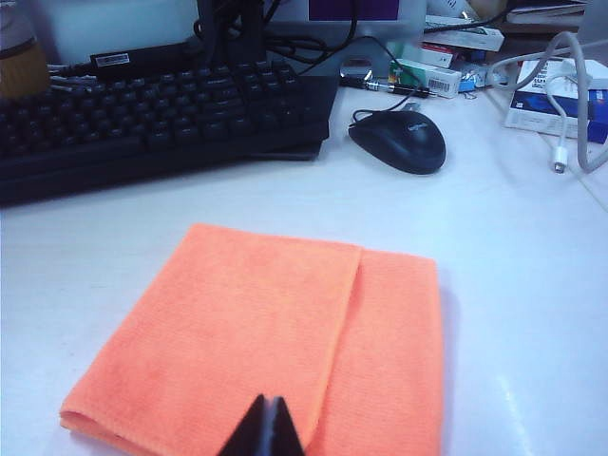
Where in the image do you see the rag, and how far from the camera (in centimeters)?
(266,342), 23.5 centimeters

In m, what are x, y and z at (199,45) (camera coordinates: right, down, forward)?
(-0.141, -0.230, 0.540)

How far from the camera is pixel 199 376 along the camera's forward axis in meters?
0.221

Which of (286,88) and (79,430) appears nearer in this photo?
(79,430)

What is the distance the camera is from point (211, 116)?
0.403 m

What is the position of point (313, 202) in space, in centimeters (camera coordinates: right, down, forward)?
(0.1, -2.2, 36.5)

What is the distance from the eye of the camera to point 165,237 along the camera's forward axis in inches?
13.13

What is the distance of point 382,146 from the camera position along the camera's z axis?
40.7 cm

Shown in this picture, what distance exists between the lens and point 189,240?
30.1 cm

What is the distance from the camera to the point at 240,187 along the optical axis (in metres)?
0.387

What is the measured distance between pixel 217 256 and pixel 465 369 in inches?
6.52

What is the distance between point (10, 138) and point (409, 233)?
35.2cm

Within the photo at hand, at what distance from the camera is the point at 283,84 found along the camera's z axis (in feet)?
1.476

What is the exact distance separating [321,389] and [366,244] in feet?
0.434

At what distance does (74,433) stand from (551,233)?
13.09 inches

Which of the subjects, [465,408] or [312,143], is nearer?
[465,408]

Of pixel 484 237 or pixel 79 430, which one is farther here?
pixel 484 237

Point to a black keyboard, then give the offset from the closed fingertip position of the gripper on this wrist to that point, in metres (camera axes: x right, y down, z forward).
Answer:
[142,114], offset (-0.150, -0.146, 0.312)

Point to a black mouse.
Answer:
(399,142)

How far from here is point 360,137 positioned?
0.434 meters
